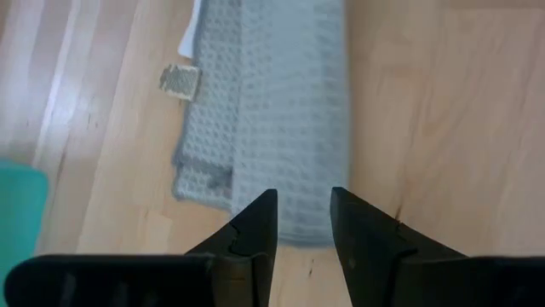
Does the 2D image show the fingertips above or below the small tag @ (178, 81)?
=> Below
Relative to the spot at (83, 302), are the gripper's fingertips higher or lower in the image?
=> Higher
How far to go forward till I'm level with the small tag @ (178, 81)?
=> Roughly 12.8 centimeters
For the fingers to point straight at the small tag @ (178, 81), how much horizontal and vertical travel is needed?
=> 8.7 centimeters to the left, 3.7 centimeters up
